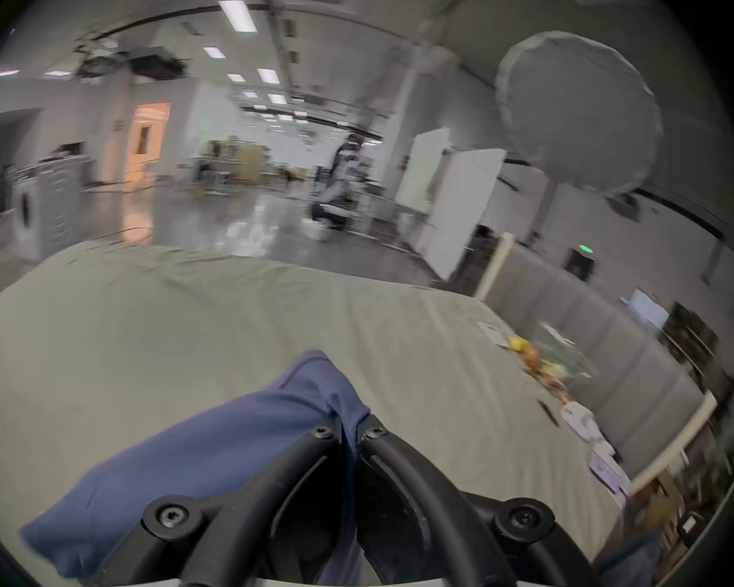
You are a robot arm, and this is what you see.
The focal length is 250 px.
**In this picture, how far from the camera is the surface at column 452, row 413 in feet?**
1.5 feet.

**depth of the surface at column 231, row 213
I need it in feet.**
11.1 feet.

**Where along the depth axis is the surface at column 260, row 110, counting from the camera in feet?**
17.1 feet.

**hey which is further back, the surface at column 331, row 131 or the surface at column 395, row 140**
The surface at column 331, row 131.

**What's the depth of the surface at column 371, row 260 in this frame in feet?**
10.0 feet.

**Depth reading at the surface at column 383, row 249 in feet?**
12.4 feet.

